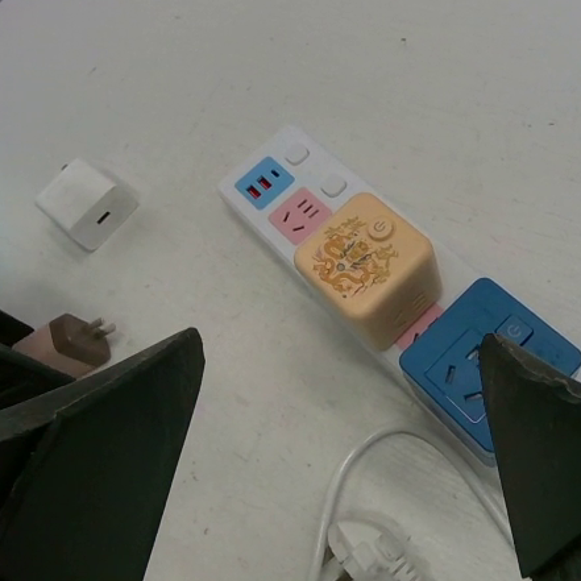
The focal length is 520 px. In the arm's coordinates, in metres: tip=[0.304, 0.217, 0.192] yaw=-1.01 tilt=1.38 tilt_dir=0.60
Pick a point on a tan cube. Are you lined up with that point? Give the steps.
Tan cube: at (370, 264)
Where the gripper would land if lowered straight down: (415, 453)
Offset right in the image ≈ -0.007 m
Offset up in the image ≈ 0.075 m
Image right, in the arm's axes = (cos(yaw), sin(yaw)) = (cos(-1.01), sin(-1.01)) = (0.532, -0.847)
Image up, in the arm's axes = (-sin(yaw), cos(yaw)) = (0.847, 0.532)
Move = offset right × image right + offset up × image up = -0.007 × (0.532, -0.847) + 0.075 × (0.847, 0.532) = (0.060, 0.046) m
Target = tip + move = (0.304, 0.217) + (0.060, 0.046) = (0.364, 0.263) m
Length of the move = √(0.060² + 0.046²) = 0.076 m
Lined up (within 0.02 m)? 0.076 ≥ 0.02, so no
